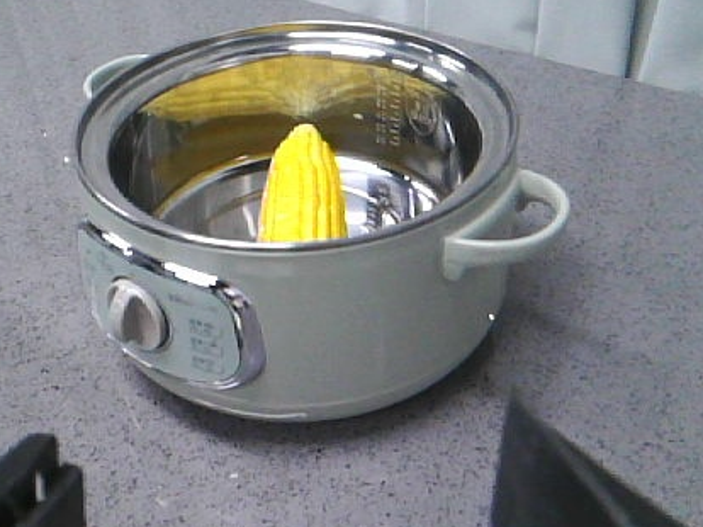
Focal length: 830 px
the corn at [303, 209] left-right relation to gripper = right
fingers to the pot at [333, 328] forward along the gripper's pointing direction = 256mm
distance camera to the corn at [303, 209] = 458mm
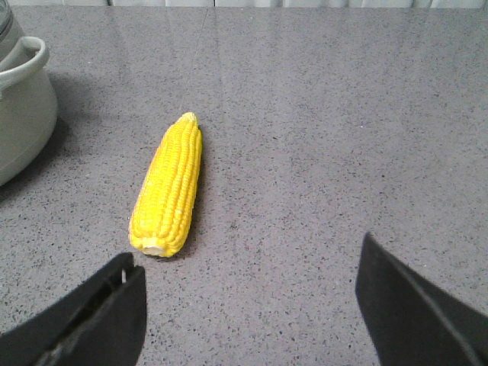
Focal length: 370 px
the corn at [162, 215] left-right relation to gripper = left
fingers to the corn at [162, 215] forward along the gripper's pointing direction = 183mm
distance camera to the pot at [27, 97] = 371mm
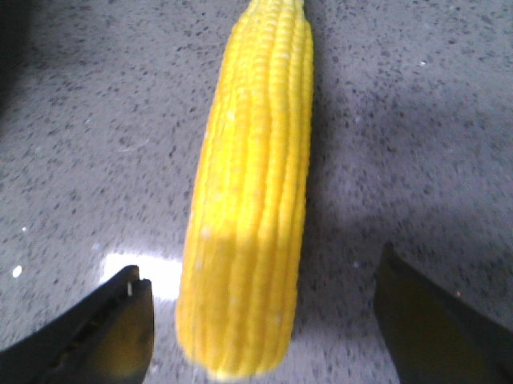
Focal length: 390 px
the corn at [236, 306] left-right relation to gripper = left
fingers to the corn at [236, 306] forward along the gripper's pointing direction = 31mm
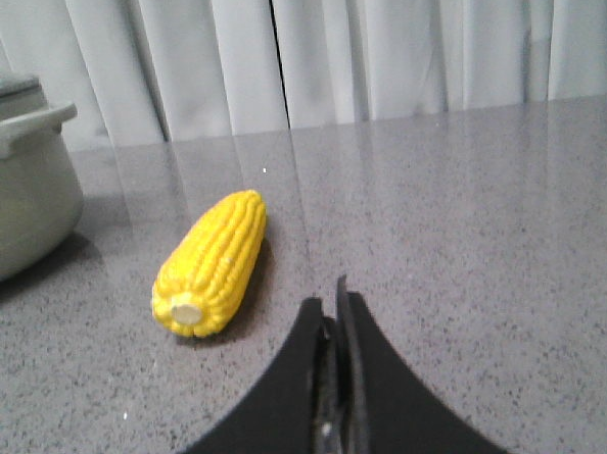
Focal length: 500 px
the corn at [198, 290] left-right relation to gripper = left
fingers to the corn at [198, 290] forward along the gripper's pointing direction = 145mm
